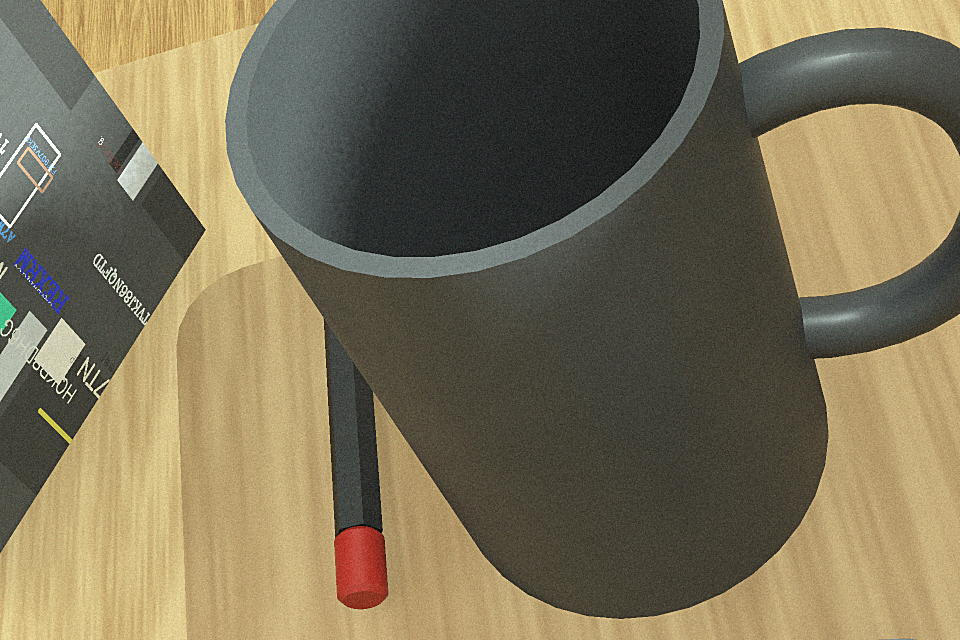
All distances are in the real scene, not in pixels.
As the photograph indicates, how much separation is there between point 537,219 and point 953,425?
0.256 feet

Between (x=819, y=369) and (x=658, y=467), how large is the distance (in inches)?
2.53

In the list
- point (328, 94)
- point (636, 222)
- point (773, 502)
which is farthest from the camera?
point (773, 502)

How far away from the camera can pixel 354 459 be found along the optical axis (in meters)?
0.30

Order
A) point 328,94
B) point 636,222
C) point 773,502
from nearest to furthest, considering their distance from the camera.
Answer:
point 636,222, point 328,94, point 773,502

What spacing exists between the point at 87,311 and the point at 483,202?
0.300 feet

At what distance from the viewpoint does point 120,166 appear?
1.082 ft

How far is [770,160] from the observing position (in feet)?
1.06

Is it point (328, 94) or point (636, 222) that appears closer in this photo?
point (636, 222)

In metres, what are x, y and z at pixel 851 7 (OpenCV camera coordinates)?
(0.074, -0.062, 0.340)

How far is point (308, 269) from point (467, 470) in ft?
0.16

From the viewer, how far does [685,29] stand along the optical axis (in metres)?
0.24

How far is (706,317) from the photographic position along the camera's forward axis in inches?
8.88

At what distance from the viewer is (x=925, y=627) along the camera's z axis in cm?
26.7

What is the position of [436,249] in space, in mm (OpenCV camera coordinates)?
(-7, -12, 284)

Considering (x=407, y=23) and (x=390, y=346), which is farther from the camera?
(x=407, y=23)

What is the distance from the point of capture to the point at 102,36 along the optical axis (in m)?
1.71

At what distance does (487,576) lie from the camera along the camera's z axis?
294 millimetres

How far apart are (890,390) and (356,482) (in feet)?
0.31

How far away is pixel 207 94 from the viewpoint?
38.1cm

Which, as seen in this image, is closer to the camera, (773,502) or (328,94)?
(328,94)

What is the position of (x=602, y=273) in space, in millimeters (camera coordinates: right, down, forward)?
(15, -6, 206)

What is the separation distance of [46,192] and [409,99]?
0.09 m
